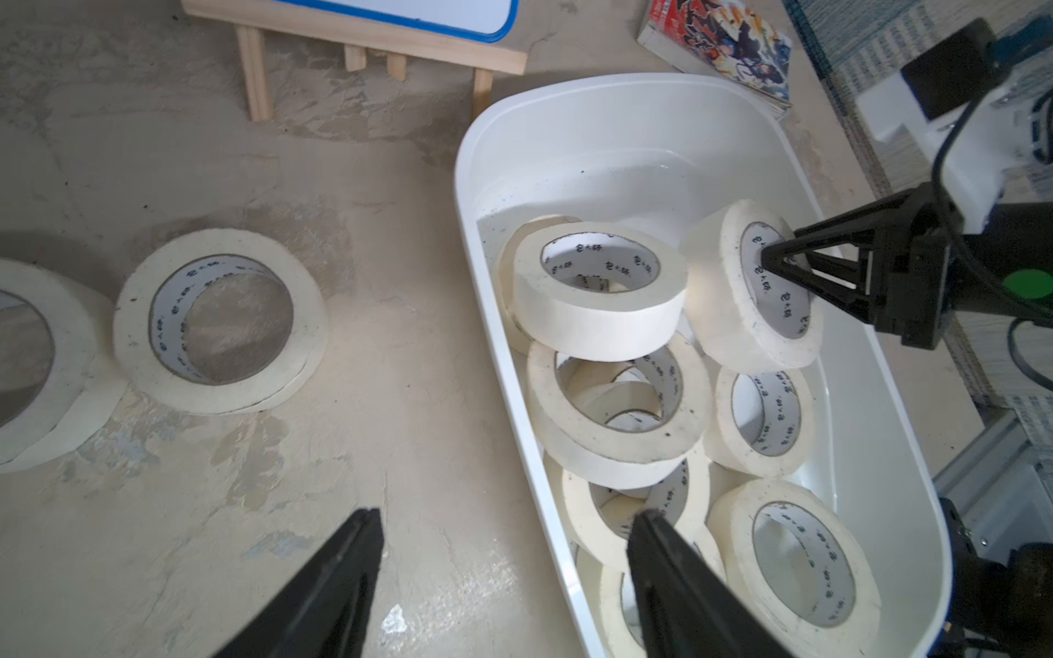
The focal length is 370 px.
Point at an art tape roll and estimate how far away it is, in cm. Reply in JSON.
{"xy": [210, 254], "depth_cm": 23.8}
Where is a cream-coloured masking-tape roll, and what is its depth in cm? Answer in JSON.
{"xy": [598, 325], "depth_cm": 21.4}
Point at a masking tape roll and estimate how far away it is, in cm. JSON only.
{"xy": [74, 401], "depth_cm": 20.6}
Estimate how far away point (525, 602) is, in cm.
28.1
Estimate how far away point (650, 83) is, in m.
0.296
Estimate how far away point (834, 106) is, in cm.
53.0
